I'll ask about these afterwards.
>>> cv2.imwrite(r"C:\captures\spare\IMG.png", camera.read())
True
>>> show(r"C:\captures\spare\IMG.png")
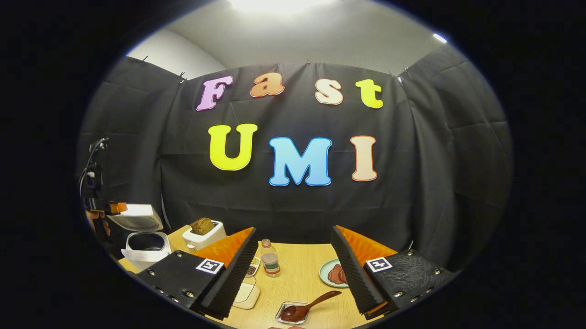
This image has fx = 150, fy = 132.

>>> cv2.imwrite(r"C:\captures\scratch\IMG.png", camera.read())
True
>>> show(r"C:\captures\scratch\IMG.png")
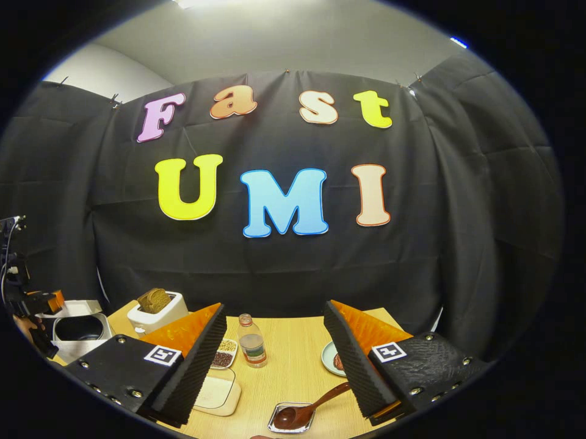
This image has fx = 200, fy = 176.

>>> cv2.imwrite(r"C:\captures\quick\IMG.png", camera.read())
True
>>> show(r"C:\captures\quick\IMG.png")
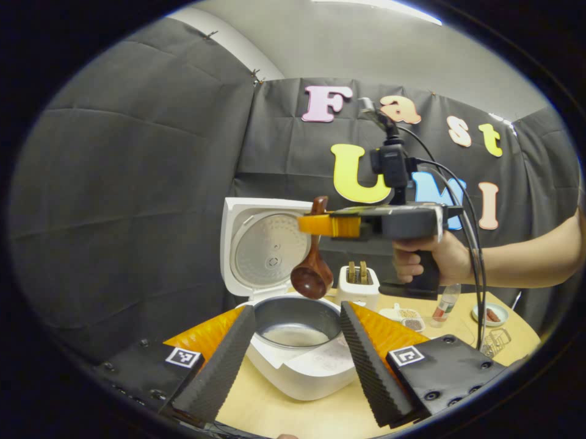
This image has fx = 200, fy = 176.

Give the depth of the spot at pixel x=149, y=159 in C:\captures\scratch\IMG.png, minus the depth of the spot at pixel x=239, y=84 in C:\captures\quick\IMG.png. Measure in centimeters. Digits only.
-22.3
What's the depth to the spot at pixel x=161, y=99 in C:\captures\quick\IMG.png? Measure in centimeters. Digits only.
52.9
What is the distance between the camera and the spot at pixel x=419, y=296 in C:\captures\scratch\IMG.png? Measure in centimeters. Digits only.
75.2
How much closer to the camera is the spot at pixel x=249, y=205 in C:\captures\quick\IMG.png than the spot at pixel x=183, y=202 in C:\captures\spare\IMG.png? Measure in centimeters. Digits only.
42.6
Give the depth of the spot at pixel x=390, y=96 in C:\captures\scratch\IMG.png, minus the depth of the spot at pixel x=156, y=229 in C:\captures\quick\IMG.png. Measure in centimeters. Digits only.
16.9
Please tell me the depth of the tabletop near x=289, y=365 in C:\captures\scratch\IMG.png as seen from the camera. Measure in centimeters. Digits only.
39.1
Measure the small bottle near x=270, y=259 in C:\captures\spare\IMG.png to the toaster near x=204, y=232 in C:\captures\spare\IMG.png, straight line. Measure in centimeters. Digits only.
29.5
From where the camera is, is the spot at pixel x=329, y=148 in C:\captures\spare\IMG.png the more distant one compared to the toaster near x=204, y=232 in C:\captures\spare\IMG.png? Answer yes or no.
yes
